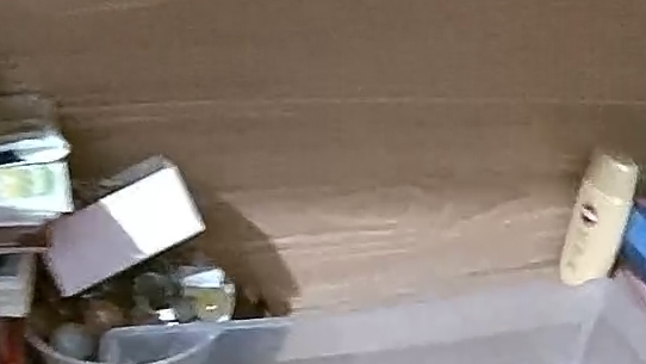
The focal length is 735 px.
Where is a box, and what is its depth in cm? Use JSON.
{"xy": [123, 232], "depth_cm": 32.3}
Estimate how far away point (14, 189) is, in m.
0.275
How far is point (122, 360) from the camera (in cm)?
30.7
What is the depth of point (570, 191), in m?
0.493
